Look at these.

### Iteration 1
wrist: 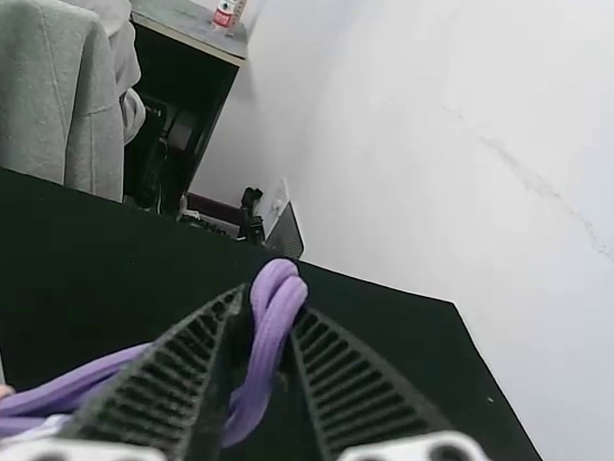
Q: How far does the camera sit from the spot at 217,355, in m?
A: 0.110

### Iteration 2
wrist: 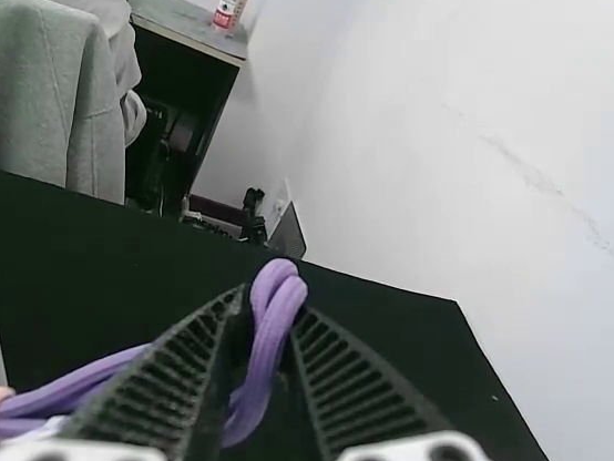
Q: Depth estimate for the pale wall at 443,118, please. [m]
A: 1.049
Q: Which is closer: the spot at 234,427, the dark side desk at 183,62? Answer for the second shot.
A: spot at 234,427
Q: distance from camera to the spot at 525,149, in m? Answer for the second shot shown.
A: 0.817
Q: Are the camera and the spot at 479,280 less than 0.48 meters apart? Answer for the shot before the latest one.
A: No.
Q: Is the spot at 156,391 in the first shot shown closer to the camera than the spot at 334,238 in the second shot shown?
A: Yes.
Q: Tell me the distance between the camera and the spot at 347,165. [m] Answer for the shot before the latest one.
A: 1.447
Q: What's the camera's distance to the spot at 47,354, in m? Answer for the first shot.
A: 0.403
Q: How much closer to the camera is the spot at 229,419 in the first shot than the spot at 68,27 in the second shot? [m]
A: 0.479
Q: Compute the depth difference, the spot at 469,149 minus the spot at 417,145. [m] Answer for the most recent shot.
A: -0.172
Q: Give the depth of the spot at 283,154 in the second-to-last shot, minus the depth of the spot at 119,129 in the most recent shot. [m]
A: 1.352
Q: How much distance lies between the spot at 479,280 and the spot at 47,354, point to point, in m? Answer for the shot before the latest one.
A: 0.657
